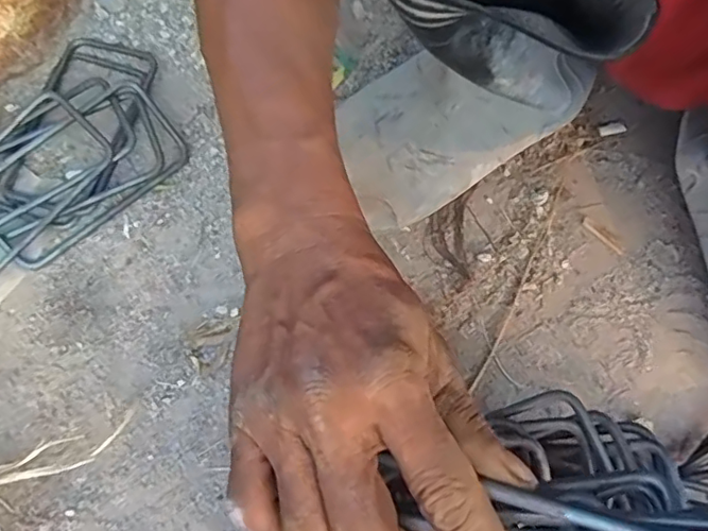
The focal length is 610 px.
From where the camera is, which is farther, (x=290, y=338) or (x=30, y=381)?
(x=30, y=381)

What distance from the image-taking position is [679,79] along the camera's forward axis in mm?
337

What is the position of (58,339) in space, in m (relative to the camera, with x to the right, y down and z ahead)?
(-0.200, 0.050, 0.412)

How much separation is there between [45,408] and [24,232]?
0.123m

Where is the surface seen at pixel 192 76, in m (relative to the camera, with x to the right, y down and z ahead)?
(-0.130, -0.152, 0.483)

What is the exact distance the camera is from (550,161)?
1.533 feet

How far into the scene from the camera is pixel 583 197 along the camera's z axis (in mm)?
459

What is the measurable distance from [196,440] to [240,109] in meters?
0.229

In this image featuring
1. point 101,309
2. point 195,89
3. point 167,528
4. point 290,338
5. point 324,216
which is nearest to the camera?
point 290,338

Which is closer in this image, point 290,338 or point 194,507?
point 290,338

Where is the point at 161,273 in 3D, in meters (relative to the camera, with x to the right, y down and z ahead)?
(-0.137, 0.005, 0.432)

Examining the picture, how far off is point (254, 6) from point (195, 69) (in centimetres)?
24.5

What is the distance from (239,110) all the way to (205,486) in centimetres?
24.4

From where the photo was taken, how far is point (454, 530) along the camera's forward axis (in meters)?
0.185

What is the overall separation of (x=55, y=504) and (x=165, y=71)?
0.323 m

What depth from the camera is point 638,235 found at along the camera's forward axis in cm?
45.1

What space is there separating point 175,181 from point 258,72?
22.0 cm

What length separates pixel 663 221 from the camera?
0.451 metres

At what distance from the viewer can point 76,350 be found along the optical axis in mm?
409

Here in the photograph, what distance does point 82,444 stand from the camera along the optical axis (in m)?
0.382

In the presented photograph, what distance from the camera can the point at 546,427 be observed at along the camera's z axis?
0.310 meters

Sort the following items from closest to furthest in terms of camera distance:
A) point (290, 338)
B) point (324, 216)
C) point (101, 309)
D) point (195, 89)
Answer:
point (290, 338)
point (324, 216)
point (101, 309)
point (195, 89)
